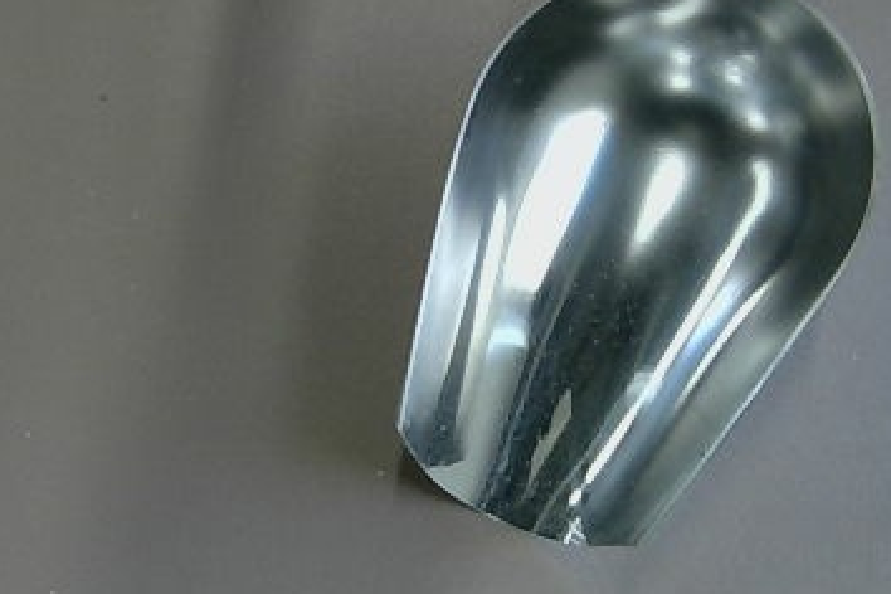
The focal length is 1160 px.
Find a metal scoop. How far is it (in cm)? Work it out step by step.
Pixel: (663, 167)
Edges: (499, 48), (871, 159)
Apparent span = √((871 - 499)² + (159 - 48)²) = 388 px
Actual span ≈ 9.1 cm
Depth = focal length · actual span / apparent span = 1160 · 9.1 / 388 = 27.2 cm
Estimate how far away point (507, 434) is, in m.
0.301
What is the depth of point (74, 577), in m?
0.319
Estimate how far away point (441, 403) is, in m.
0.297
